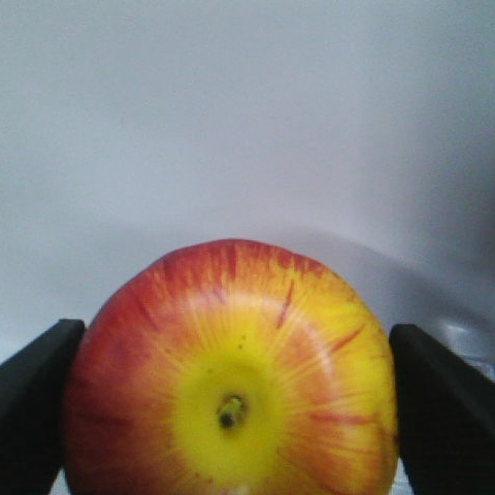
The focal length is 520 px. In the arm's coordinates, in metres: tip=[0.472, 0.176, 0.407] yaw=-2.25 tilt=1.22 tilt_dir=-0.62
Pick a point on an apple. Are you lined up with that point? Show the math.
Apple: pixel (231, 411)
Going straight down, the gripper lands at: (242, 358)
Gap right in the image: about 0.000 m
Gap up in the image: about -0.022 m
Image right, in the arm's axes = (cos(yaw), sin(yaw)) = (cos(-2.25), sin(-2.25)) = (-0.628, -0.778)
Image up, in the arm's axes = (-sin(yaw), cos(yaw)) = (0.778, -0.628)
Move = gap right * image right + gap up * image up = 0.000 * (-0.628, -0.778) + (-0.022) * (0.778, -0.628) = (-0.017, 0.014) m
Goal = tip + move = (0.472, 0.176) + (-0.017, 0.014) = (0.455, 0.190) m
Distance to move = sqrt((-0.017)^2 + 0.014^2) = 0.022 m
Lined up (within 0.02 m)? 0.022 >= 0.02, so no
